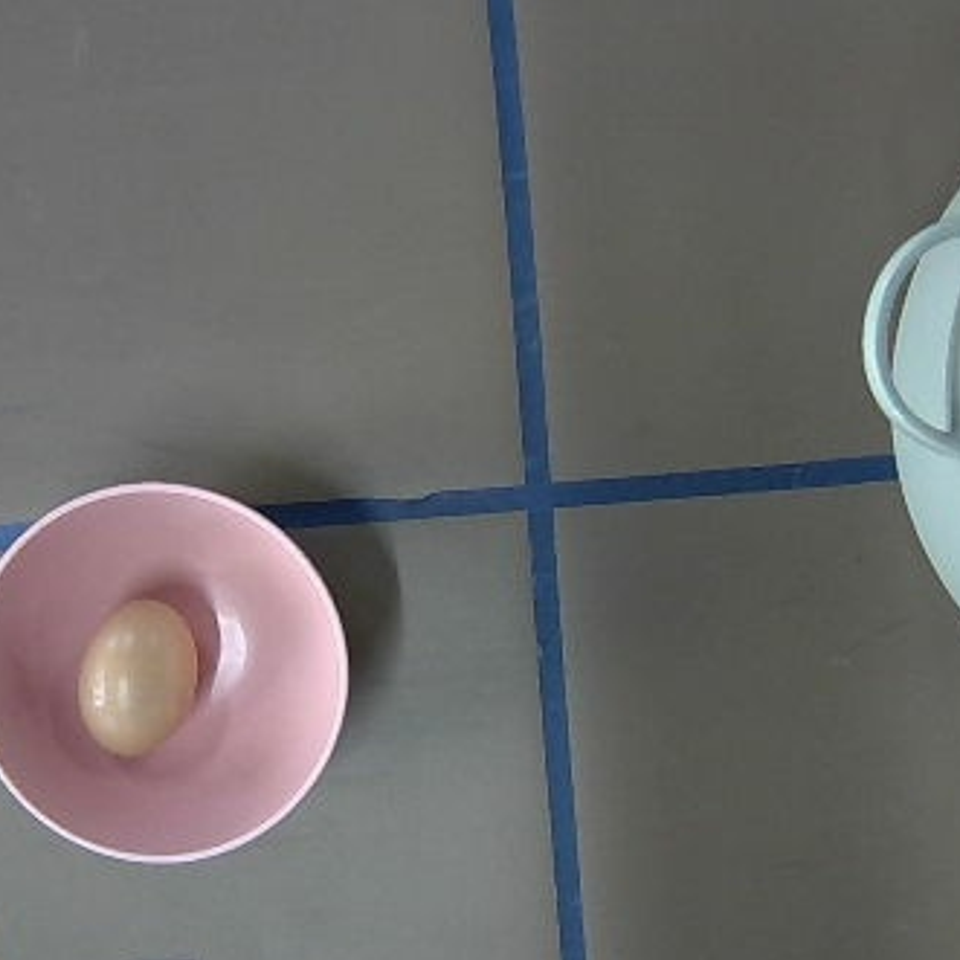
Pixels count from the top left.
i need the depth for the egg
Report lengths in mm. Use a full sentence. The camera sees the egg at a depth of 490 millimetres.
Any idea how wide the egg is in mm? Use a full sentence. A gripper closing on the egg needs an opening of about 54 millimetres.
